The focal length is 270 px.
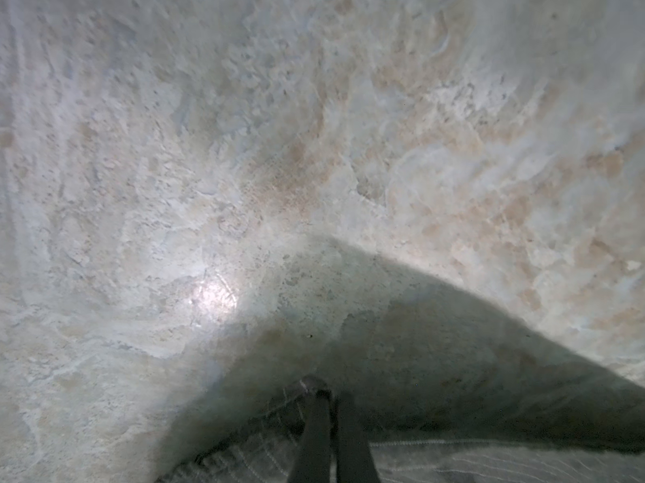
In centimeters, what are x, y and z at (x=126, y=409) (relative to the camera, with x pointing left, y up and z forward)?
(11.0, -8.8, 15.4)

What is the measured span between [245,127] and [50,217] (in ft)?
0.283

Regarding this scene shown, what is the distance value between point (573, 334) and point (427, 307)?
3.50 inches

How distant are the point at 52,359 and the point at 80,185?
9.2 cm

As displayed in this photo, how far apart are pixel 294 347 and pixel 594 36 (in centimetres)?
16.9

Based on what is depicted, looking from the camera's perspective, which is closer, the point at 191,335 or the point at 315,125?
the point at 315,125

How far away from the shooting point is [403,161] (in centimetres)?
10.8

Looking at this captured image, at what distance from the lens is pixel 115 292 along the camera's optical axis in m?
0.125

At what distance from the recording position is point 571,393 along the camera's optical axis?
16.5 centimetres

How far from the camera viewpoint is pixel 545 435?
181mm

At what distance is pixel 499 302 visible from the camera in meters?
0.136

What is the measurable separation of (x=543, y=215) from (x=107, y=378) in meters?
0.227

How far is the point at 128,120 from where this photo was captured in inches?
3.90

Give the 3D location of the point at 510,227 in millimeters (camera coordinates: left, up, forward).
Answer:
(-85, 6, 120)

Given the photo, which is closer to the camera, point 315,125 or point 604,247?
point 315,125

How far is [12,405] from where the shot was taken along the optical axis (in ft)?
0.490

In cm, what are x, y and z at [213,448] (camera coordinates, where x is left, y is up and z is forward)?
(6.8, -12.2, 17.0)

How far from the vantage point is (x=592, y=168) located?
0.111m

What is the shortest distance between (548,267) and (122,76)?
7.52 inches

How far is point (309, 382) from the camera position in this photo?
152 mm

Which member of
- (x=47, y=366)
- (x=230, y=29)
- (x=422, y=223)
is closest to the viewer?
(x=230, y=29)

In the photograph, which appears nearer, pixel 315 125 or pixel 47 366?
pixel 315 125

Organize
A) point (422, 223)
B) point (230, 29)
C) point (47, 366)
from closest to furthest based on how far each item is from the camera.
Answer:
point (230, 29) < point (422, 223) < point (47, 366)
